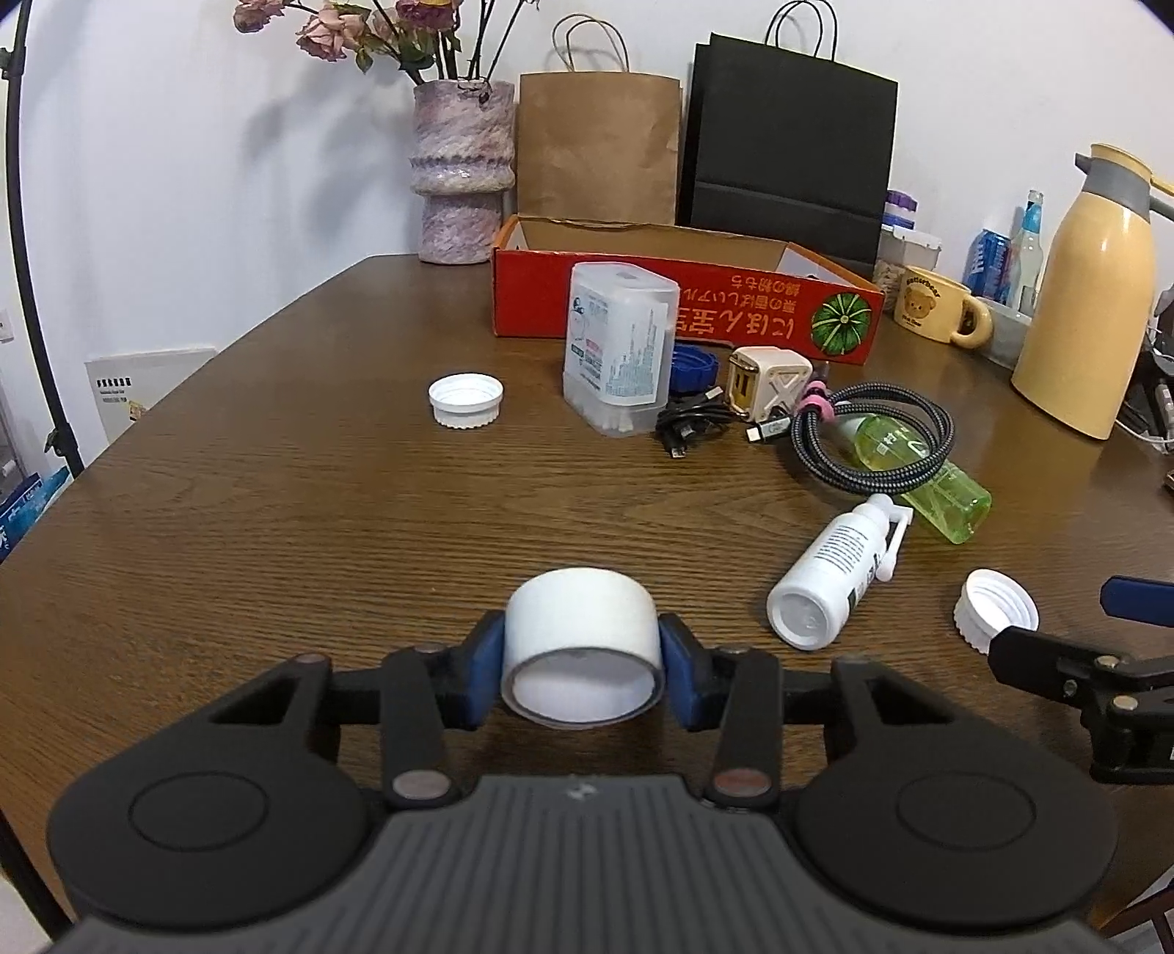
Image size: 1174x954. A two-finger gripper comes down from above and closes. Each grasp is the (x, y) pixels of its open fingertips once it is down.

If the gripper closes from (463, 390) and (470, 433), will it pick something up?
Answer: Yes

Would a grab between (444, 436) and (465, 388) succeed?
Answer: Yes

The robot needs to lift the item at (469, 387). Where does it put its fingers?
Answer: [[412, 414], [522, 408]]

